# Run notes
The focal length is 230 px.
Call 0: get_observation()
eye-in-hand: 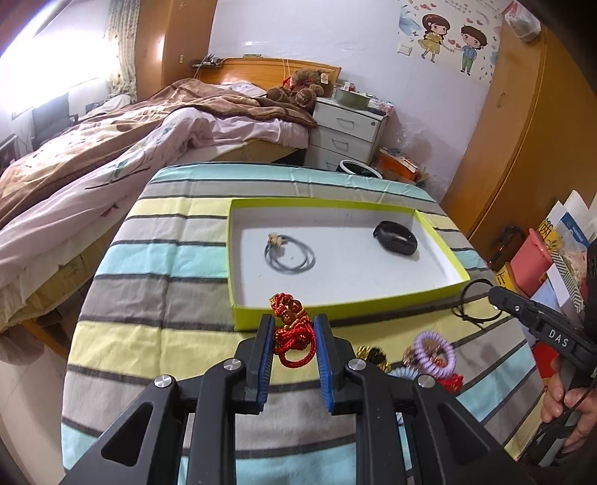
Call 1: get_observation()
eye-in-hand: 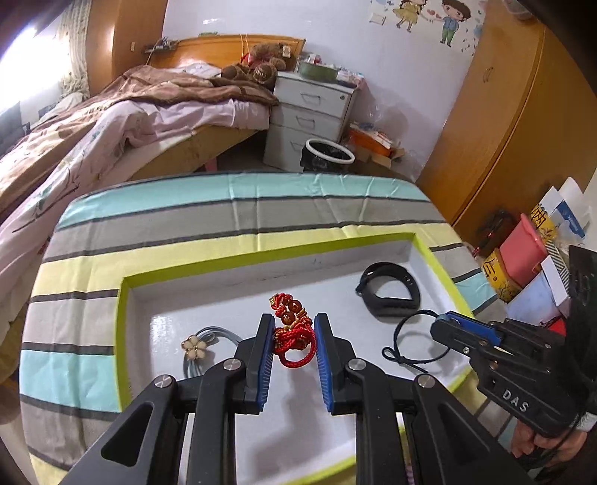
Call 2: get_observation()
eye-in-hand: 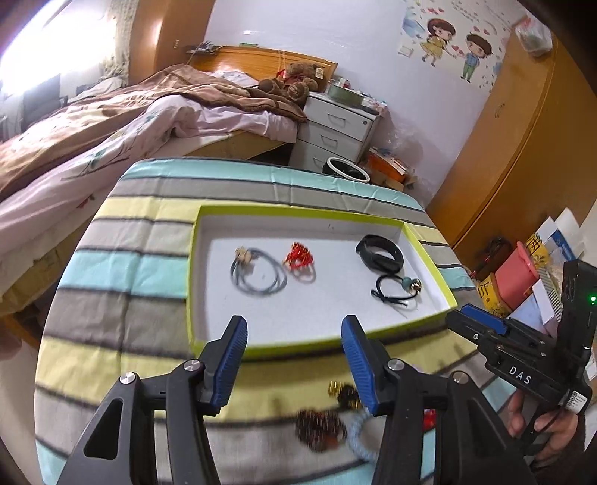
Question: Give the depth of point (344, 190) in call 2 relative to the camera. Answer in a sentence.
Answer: I'd say 39.0 cm.

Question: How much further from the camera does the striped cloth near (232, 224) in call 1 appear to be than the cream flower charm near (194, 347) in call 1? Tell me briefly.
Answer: 9.5 cm farther.

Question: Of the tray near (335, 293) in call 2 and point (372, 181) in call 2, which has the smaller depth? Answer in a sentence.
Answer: The closer one is the tray near (335, 293) in call 2.

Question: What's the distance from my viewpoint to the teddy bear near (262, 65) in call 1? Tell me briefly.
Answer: 83.1 cm.

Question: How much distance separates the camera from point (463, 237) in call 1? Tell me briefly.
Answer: Roughly 80.9 cm.

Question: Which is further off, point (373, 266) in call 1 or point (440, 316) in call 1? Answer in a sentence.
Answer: Point (373, 266) in call 1 is more distant.

